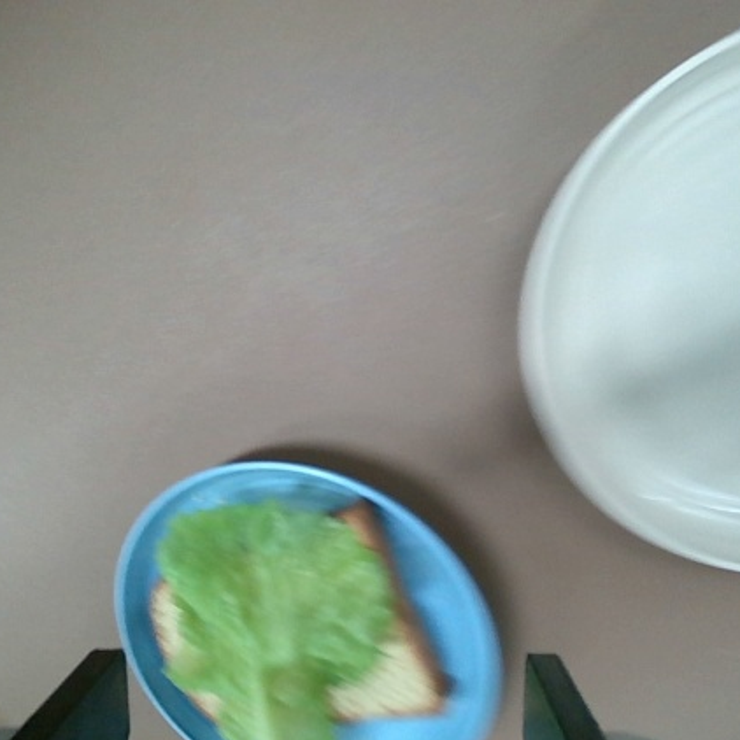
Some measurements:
> Please say if the lettuce-topped bread at (295, 632) is on the left or right of the tool.
Left, I think.
> How much approach distance remains between the fingertips and the lettuce-topped bread at (295, 632)?
About 0.140 metres along the axis.
